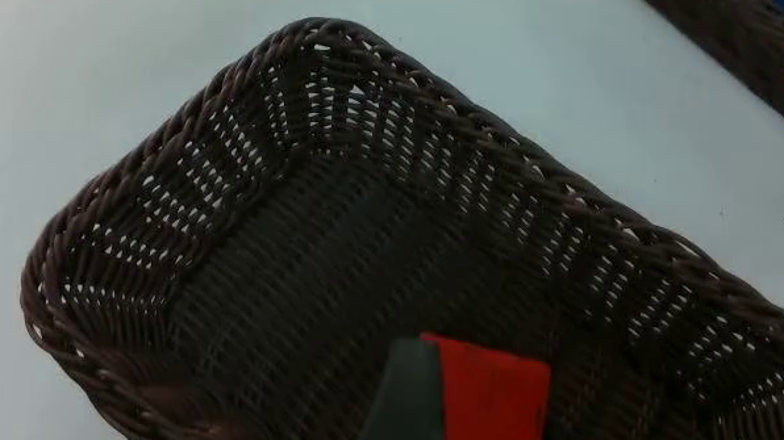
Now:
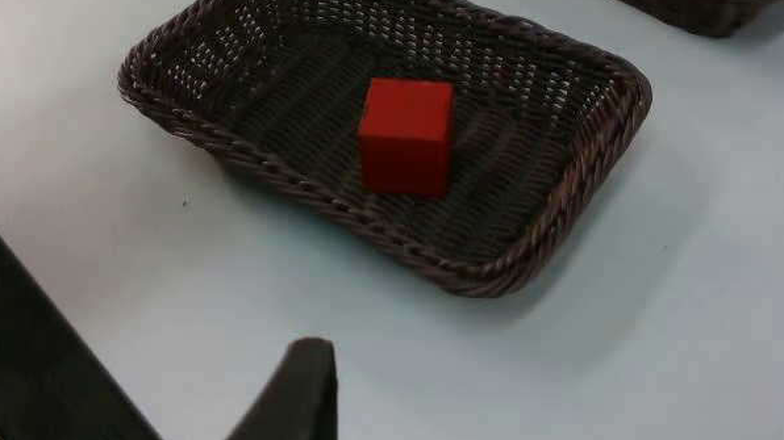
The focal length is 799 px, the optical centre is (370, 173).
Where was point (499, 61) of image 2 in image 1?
[620, 280]
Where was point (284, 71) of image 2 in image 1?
[289, 222]
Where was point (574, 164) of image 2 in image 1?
out of view
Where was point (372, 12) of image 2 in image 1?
[428, 146]
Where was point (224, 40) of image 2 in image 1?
[199, 181]
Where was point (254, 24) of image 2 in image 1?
[248, 147]
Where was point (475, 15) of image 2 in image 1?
[595, 206]
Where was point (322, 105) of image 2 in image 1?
[341, 298]
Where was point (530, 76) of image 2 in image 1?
[668, 318]
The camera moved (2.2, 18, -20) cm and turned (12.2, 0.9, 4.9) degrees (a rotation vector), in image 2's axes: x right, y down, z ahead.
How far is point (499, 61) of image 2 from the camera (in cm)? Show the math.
Same point in image 1: (620, 280)
Lens distortion: small
Without the rotation = (620, 280) rotated by (-12.2, -0.9, -4.9) degrees = (635, 437)
Disparity in y = 437 − 61 = 376 px
Pixels from centre = 437 − 173 = 264 px
Depth = (focal length × move down − pixels from centre × move ahead) ÷ disparity = (799 × 18 − 264 × (-20)) ÷ 376 = (14382 − (-5280)) ÷ 376 = 19662 ÷ 376 = 52.3 cm
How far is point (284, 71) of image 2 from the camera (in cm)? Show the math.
Same point in image 1: (289, 222)
Lens distortion: small
Without the rotation = (289, 222) rotated by (-12.2, -0.9, -4.9) degrees = (285, 405)
Disparity in y = 405 − 71 = 334 px
Pixels from centre = 405 − 173 = 232 px
Depth = (focal length × move down − pixels from centre × move ahead) ÷ disparity = (799 × 18 − 232 × (-20)) ÷ 334 = (14382 − (-4640)) ÷ 334 = 19022 ÷ 334 = 57.0 cm
